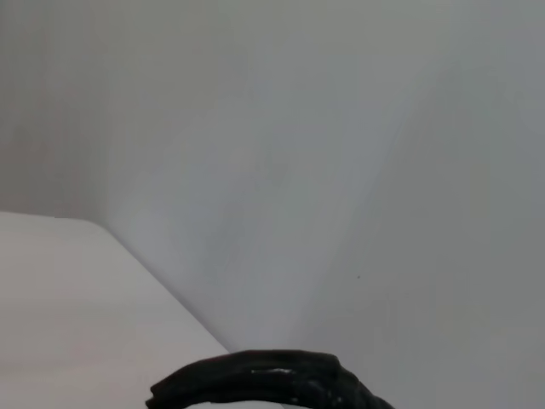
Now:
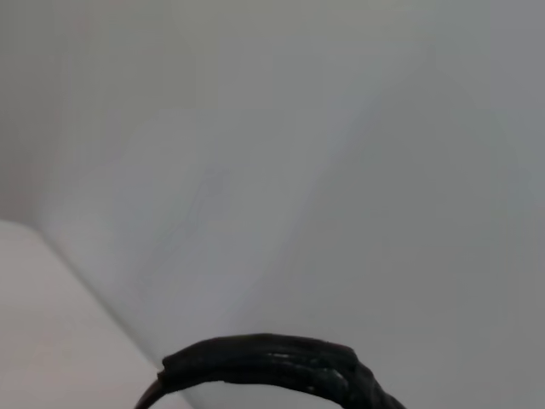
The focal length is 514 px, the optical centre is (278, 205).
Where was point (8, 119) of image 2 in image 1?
[67, 119]
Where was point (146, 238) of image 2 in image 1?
[209, 228]
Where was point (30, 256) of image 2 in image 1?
[100, 252]
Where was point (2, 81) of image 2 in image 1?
[58, 81]
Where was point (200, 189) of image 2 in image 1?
[260, 175]
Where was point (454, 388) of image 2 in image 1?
out of view
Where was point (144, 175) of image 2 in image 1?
[202, 165]
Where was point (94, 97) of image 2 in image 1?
[147, 90]
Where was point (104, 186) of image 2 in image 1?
[164, 178]
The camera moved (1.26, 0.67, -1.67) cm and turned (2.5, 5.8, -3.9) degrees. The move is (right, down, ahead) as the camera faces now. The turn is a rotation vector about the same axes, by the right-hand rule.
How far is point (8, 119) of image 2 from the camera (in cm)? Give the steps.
Match in image 1: (67, 119)
Lens distortion: small
Without the rotation = (67, 119) rotated by (-2.5, -5.8, 3.9) degrees = (11, 122)
Shift in x = 11 - 8 = 3 px, too small to triangulate
Depth ≈ 90.2 cm
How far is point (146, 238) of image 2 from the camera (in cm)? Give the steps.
Match in image 1: (209, 228)
Lens distortion: small
Without the rotation = (209, 228) rotated by (-2.5, -5.8, 3.9) degrees = (153, 245)
Shift in x = 153 - 146 = 7 px, too small to triangulate
Depth ≈ 65.5 cm
